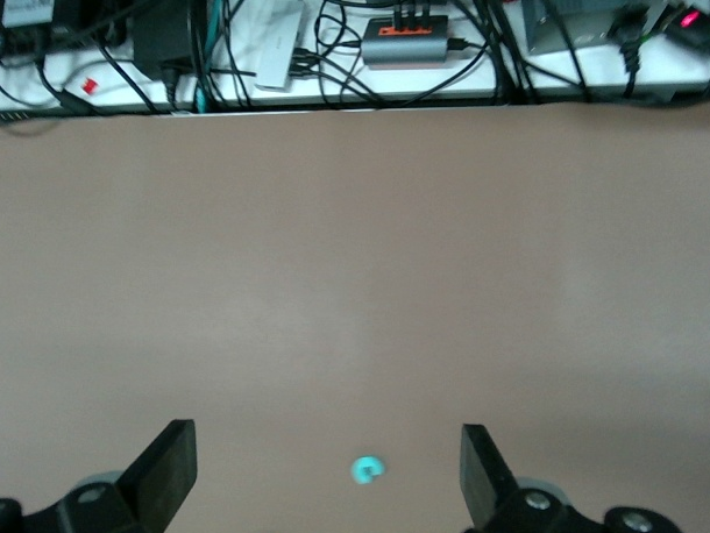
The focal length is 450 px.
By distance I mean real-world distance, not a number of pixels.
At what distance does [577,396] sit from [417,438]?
0.509ft

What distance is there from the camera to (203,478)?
0.456 m

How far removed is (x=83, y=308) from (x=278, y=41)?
38.3cm

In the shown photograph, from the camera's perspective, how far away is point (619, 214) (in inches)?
17.29

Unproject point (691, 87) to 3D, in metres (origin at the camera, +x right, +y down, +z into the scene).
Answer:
(0.339, -0.180, 0.451)

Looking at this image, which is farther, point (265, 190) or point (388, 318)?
point (265, 190)

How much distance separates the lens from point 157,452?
12.5 cm

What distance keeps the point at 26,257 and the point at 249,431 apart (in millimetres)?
349

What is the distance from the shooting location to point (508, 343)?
0.433 metres

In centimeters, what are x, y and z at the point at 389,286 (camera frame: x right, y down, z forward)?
(3.5, 2.1, 46.3)

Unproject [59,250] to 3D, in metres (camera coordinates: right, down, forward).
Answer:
(-0.351, -0.019, 0.534)

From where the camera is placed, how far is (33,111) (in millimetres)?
577

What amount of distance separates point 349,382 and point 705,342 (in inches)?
13.09

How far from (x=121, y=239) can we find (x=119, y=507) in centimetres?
48.6

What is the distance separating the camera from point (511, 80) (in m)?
0.474

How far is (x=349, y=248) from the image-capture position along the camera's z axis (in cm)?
47.7

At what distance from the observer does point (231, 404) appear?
1.529 ft

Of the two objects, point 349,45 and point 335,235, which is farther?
point 349,45

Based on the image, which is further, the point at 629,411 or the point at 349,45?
the point at 349,45

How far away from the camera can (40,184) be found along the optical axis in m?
0.557

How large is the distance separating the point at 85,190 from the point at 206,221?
0.167 metres

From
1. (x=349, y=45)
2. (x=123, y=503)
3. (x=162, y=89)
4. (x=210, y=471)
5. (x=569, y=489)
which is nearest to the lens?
(x=123, y=503)

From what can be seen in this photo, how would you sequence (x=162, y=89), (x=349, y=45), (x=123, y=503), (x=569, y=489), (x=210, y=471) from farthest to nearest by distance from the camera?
(x=162, y=89)
(x=349, y=45)
(x=210, y=471)
(x=569, y=489)
(x=123, y=503)
